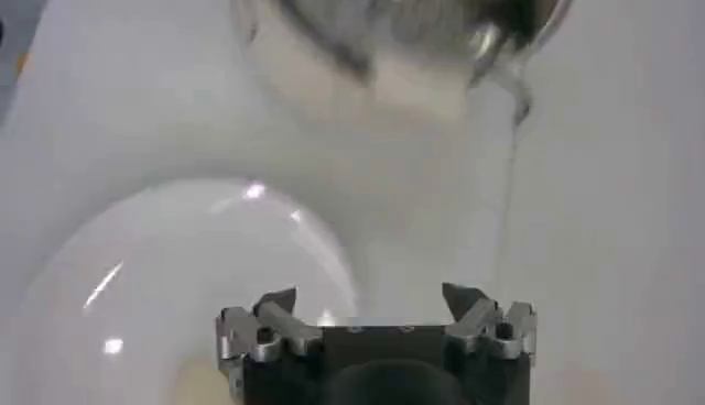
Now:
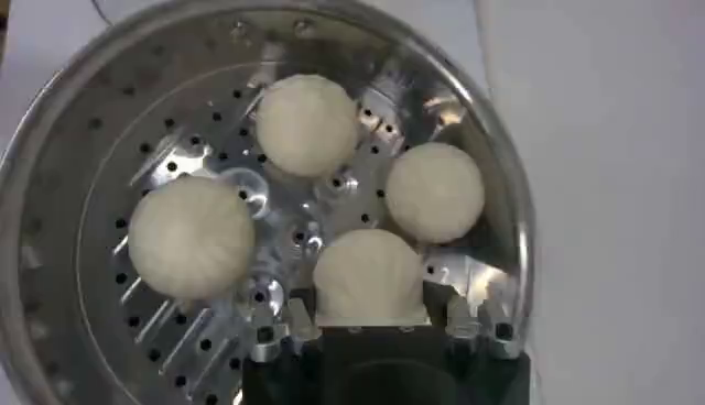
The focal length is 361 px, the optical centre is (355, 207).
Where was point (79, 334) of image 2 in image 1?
out of view
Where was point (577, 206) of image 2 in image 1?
[577, 76]
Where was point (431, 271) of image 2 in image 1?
[479, 22]
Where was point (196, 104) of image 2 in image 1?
out of view
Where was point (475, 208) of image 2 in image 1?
out of view
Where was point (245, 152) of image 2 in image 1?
out of view
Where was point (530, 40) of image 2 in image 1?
out of view
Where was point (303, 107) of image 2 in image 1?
out of view
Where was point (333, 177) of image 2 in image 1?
out of view
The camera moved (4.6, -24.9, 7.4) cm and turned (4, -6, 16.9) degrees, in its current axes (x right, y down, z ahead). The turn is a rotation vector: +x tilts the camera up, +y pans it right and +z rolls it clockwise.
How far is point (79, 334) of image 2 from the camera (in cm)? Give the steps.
In image 1: out of view, so can't triangulate
Depth by eye ≈ 20.8 cm
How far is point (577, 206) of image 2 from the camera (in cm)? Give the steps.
In image 1: (577, 76)
Lens distortion: small
Without the rotation = (577, 76) rotated by (-4, 6, -16.9) degrees = (577, 30)
Shift in y = 30 - 206 = -176 px
Pixels from centre = 30 - 207 = -177 px
Depth = (focal length × move down - pixels from centre × move ahead) / shift = (361 × (-24.9) - (-177) × 7.4) / (-176) = (-8988.9 - (-1309.8)) / (-176) = -7679.1 / (-176) = 43.6 cm
